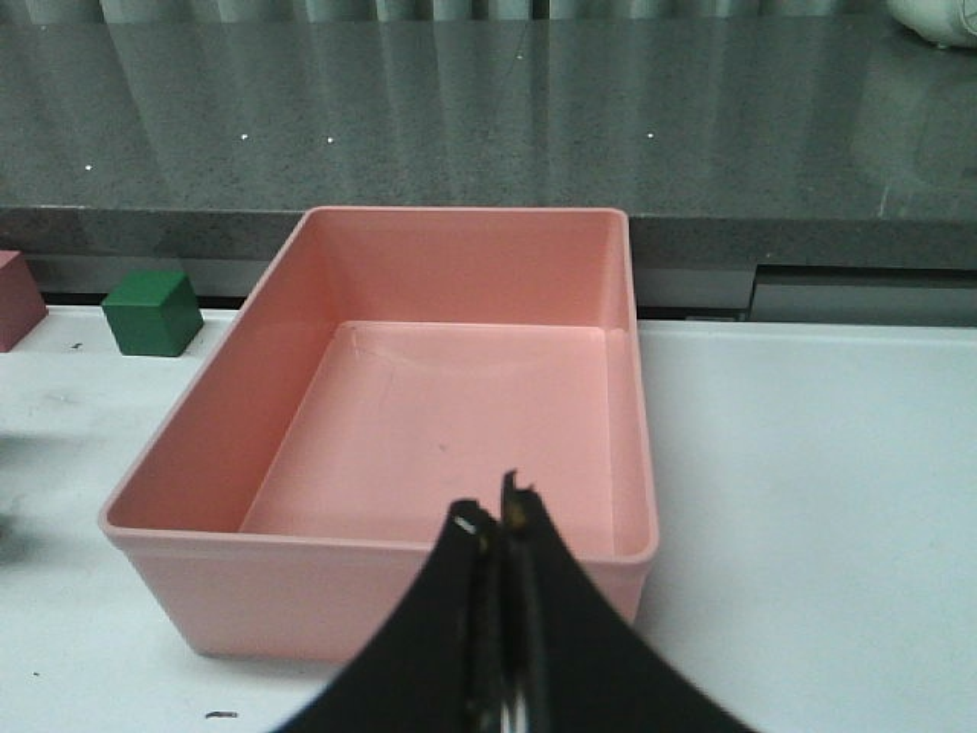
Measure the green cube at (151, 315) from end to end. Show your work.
Physical span ≈ 6.5 cm
Edge pixels: (151, 272), (151, 355)
Span in the image = 355 − 272 = 83 px
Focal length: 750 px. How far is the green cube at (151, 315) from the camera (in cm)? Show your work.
Distance from the camera = focal length × physical span ÷ span in the image = 750 × 6.5 ÷ 83 = 58.7 cm
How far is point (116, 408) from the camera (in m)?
0.55
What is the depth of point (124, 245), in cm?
63.0
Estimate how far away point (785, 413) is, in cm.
51.5
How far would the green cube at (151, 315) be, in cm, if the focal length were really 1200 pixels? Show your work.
Distance from the camera = focal length × physical span ÷ span in the image = 1200 × 6.5 ÷ 83 = 94.0 cm
